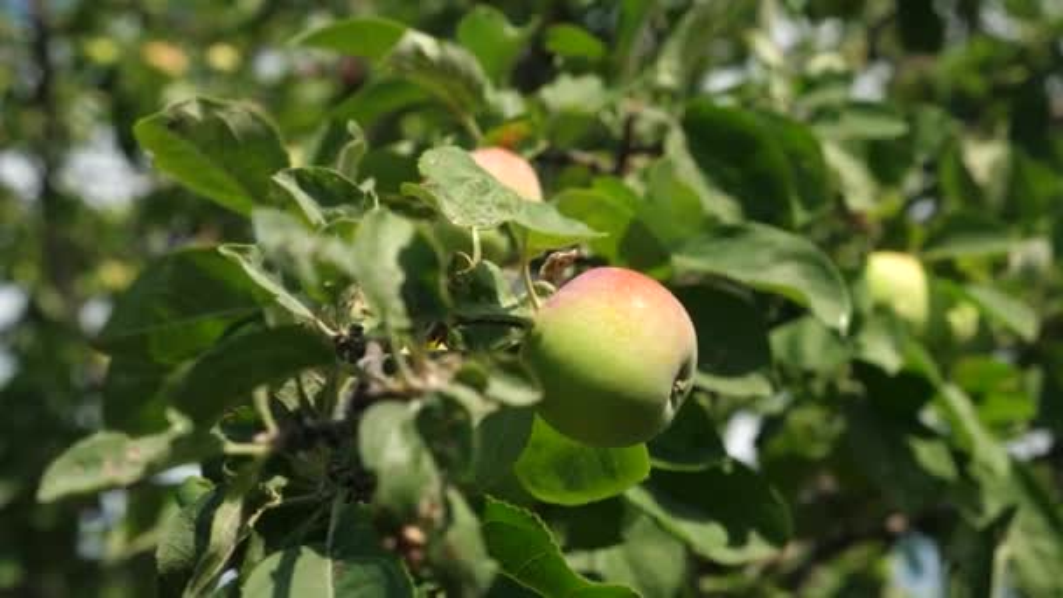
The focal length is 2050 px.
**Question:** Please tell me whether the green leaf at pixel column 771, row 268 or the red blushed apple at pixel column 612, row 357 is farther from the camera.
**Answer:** the green leaf

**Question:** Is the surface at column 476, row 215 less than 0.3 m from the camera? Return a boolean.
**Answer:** false

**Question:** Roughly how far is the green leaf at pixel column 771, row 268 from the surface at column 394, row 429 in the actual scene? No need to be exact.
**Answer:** 0.28 m

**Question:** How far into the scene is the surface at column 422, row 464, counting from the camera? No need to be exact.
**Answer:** 0.60 m

